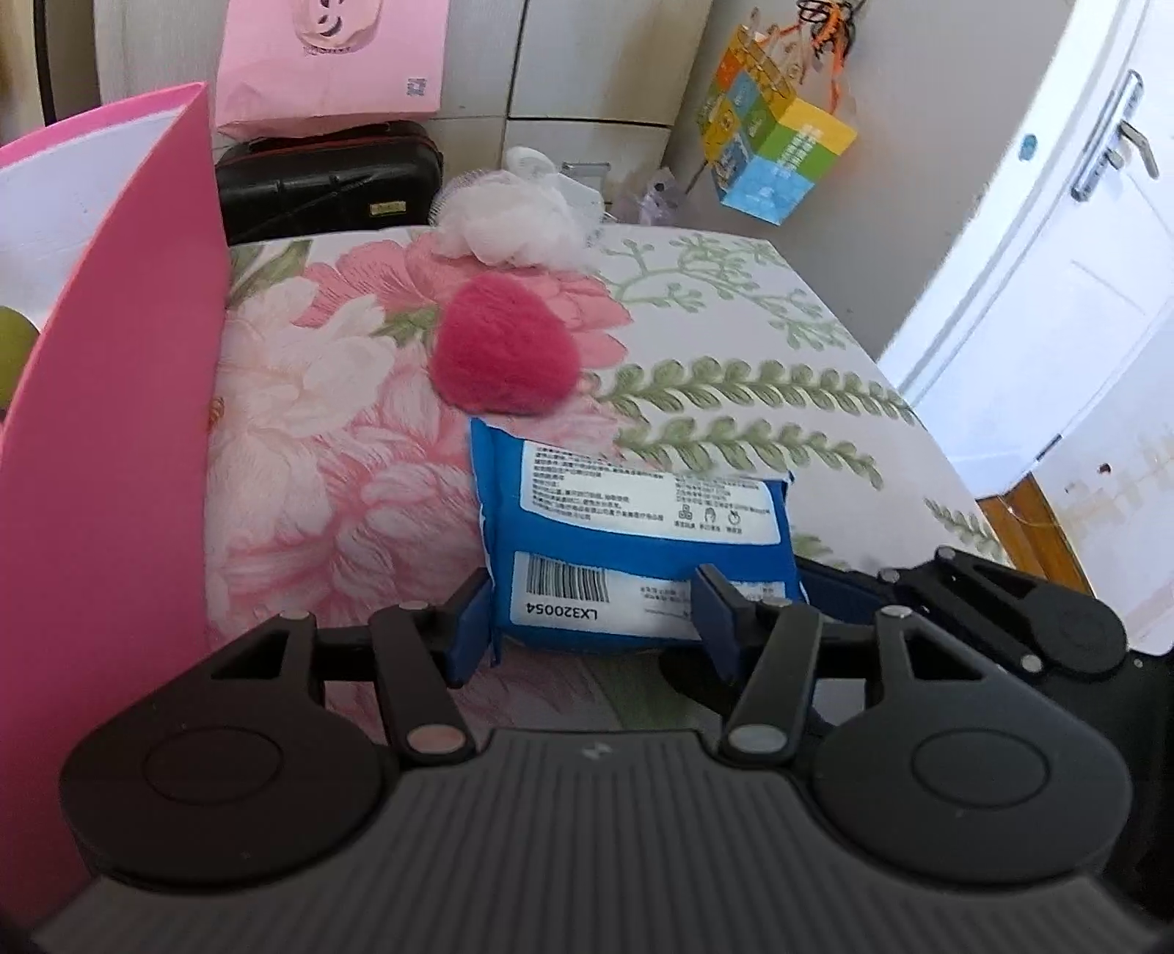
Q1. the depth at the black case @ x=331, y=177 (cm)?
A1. approximately 58.2 cm

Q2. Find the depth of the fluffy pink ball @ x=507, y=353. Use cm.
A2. approximately 19.9 cm

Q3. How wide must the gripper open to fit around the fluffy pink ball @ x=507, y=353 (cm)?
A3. approximately 6.0 cm

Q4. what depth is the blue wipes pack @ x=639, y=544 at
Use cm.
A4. approximately 16.2 cm

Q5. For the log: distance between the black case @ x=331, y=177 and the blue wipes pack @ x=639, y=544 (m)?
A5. approximately 0.666 m

